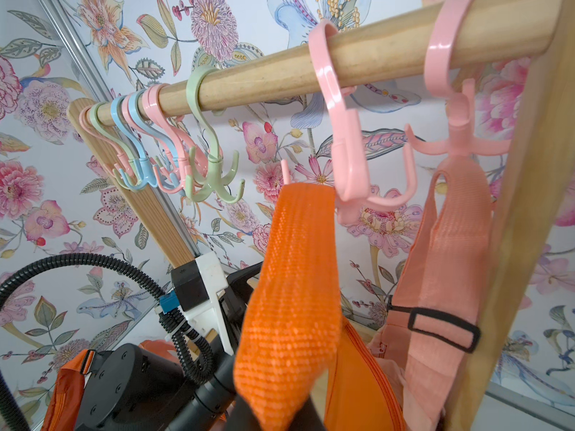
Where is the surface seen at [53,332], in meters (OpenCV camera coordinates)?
(-0.651, 0.302, 0.634)

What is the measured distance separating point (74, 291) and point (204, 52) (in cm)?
71.1

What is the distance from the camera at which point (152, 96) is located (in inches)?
9.10

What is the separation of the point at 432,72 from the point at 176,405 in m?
0.159

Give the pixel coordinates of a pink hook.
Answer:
(349,160)

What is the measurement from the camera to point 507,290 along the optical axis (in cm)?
16.9

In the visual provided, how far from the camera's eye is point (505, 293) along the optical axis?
171 mm

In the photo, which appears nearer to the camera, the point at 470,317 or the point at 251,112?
the point at 470,317

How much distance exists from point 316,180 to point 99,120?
0.350 metres

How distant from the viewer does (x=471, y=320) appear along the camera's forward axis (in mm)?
196

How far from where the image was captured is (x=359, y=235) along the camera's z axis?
0.476 meters

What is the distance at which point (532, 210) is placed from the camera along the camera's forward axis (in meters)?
0.135

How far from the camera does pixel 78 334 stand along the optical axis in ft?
2.245

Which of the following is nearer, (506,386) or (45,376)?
(506,386)

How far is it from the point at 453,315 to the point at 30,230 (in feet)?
2.816

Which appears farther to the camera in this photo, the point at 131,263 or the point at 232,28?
the point at 131,263

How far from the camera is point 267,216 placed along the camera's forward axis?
59.3 cm

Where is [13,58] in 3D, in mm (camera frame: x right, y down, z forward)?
(-626, -334, 494)
